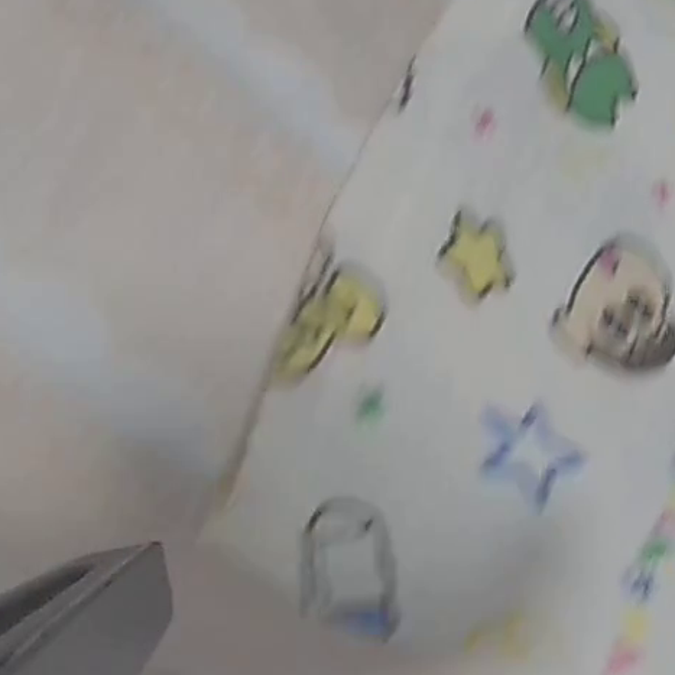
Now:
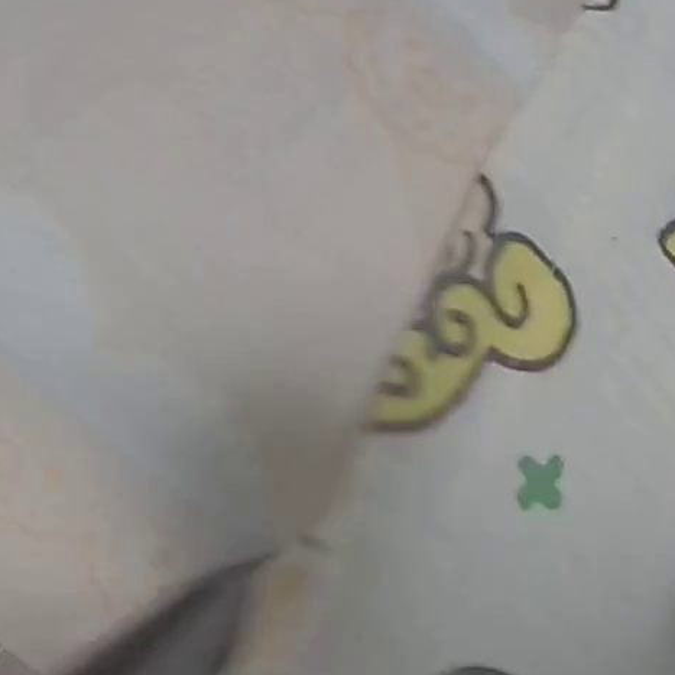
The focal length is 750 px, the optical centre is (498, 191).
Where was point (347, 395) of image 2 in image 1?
[256, 368]
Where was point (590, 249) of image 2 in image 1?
[394, 266]
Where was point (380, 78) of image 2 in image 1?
[258, 173]
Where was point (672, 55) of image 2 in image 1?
[448, 129]
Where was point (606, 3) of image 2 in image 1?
[402, 99]
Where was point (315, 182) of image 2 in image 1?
[226, 244]
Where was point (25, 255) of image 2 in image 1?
[65, 308]
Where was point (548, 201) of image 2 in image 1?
[366, 240]
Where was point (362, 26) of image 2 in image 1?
[243, 139]
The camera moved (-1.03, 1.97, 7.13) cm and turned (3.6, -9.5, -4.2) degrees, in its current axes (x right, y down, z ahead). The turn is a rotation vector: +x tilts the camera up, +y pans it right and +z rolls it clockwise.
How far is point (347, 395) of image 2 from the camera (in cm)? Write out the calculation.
Match in image 1: (256, 368)
Lens distortion: too large to triangulate
Depth by eye: about 8.9 cm
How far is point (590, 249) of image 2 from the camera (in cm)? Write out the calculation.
Match in image 1: (394, 266)
Lens distortion: small
Corrected for the turn = (394, 266) rotated by (-3.6, 9.5, 4.2) degrees = (512, 310)
Shift in x = 512 - 590 = -78 px
Pixels from centre = 512 - 498 = 14 px
Depth = (focal length * move right - pixels from centre * move ahead) / shift = (750 * (-1.03) - 14 * 7.13) / (-78) = (-772.5 - 99.82) / (-78) = -872.32 / (-78) = 11.2 cm
